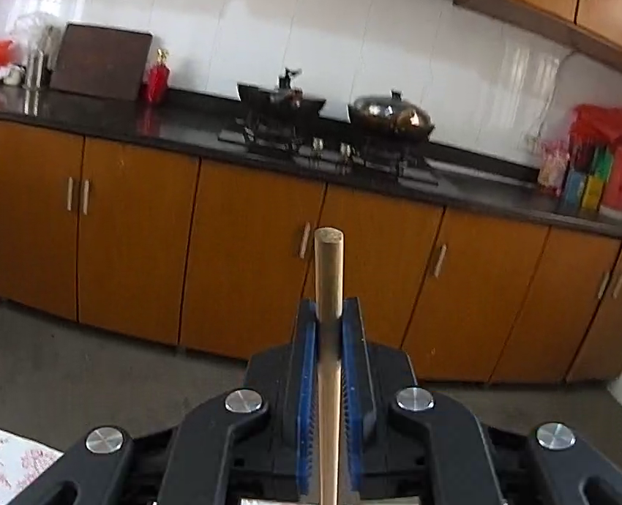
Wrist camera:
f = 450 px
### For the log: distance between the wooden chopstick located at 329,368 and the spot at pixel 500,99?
1.95 m

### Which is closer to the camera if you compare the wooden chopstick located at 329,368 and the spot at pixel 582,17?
the wooden chopstick located at 329,368

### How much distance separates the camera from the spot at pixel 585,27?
1.31 m

